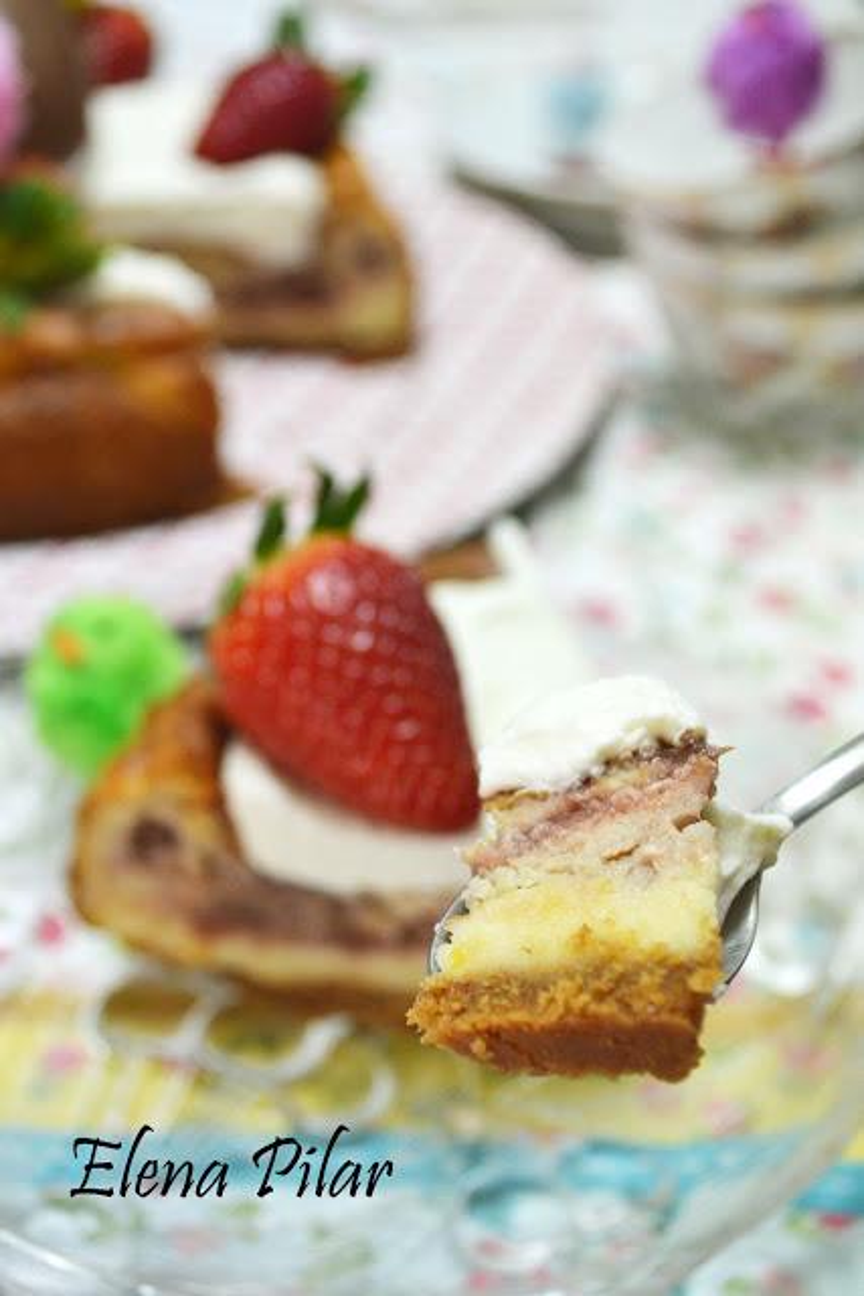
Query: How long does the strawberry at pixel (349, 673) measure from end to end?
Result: 4.7 centimeters
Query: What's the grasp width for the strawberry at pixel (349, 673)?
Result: 2.9 centimeters
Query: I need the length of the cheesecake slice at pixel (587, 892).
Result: 3.9 centimeters
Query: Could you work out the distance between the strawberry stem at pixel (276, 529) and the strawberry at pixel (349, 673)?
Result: 2.5 centimeters
